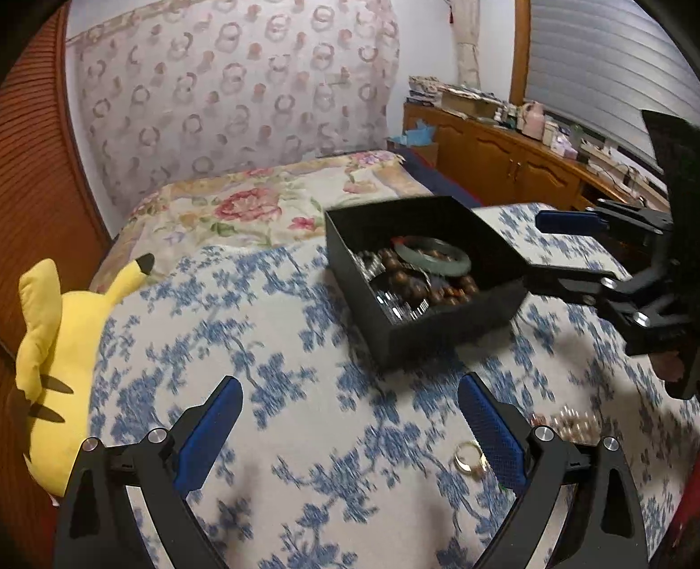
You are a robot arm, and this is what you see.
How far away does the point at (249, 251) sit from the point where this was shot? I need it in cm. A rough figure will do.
71 centimetres
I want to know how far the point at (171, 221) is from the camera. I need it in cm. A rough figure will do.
86 centimetres
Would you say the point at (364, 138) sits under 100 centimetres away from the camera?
no
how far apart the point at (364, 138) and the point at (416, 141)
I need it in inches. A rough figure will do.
18 inches
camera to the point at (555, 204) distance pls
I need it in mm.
1052 millimetres
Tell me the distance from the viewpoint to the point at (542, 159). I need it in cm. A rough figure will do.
104 centimetres
